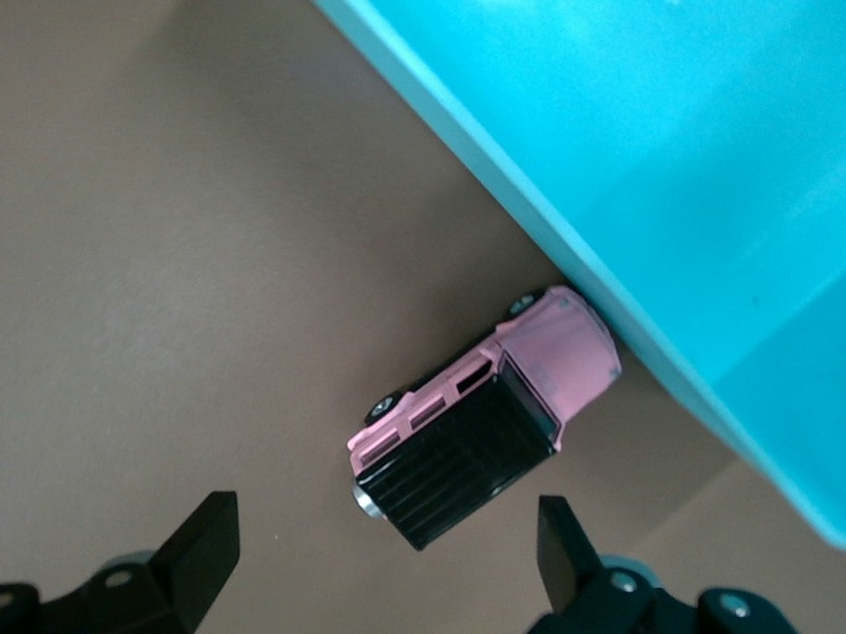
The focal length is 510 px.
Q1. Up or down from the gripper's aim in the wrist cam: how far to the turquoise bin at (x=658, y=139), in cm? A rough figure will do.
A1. up 13

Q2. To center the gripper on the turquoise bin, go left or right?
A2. right

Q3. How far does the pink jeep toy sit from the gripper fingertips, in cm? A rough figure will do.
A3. 4

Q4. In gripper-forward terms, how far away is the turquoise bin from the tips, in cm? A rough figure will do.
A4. 7

